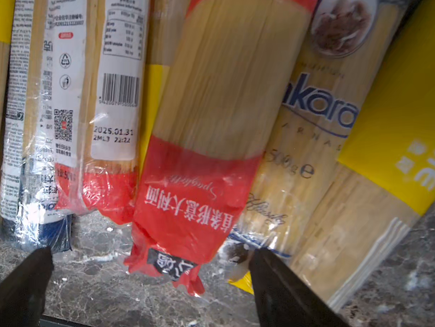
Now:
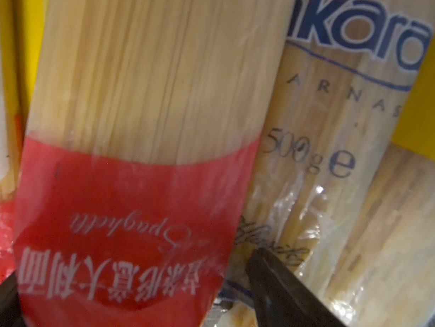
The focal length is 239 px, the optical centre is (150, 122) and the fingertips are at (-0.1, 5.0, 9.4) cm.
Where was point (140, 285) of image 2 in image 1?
[199, 213]
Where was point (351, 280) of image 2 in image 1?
[316, 242]
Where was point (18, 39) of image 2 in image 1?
[145, 89]
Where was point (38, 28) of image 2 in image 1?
[157, 86]
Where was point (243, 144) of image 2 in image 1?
[255, 153]
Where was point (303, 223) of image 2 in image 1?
[285, 201]
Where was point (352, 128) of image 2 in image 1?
[313, 153]
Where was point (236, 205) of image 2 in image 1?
[248, 183]
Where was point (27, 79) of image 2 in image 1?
[148, 109]
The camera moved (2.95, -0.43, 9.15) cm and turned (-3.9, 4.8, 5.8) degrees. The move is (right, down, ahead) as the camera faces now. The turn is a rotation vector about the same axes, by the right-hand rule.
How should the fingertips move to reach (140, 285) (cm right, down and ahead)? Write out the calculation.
Same point in image 1: (199, 213)
Lens distortion: small
Corrected for the turn = (199, 213) rotated by (3.9, -4.8, -5.8) degrees = (185, 189)
Shift in y = 189 - 285 = -96 px
Pixels from centre = 189 - 122 = 67 px
Depth = (focal length × move down - pixels from centre × move ahead) / shift = (239 × (-0.43) - 67 × 9.15) / (-96) = (-102.77 - 613.05) / (-96) = -715.82 / (-96) = 7.5 cm
Right of the camera ≈ -0.3 cm
Down from the camera ≈ 4.8 cm
Offset = (right, down, depth) - fingertips = (-0.3, 4.8, 7.5) - (-0.1, 5.0, 9.4) = (-0.2, -0.2, -1.9) cm
Between the fingers? maybe
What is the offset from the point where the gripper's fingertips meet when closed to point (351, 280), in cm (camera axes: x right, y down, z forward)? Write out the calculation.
Same point in image 1: (316, 242)
Lens distortion: small
Corrected for the turn = (316, 242) rotated by (3.9, -4.8, -5.8) degrees = (293, 202)
Shift in y = 202 - 280 = -78 px
Pixels from centre = 202 - 122 = 80 px
Depth = (focal length × move down - pixels from centre × move ahead) / shift = (239 × (-0.43) - 80 × 9.15) / (-78) = (-102.77 - 732) / (-78) = -834.77 / (-78) = 10.7 cm
Right of the camera ≈ 9.1 cm
Down from the camera ≈ 6.6 cm
Offset = (right, down, depth) - fingertips = (9.1, 6.6, 10.7) - (-0.1, 5.0, 9.4) = (9.2, 1.6, 1.3) cm
Between the fingers? no
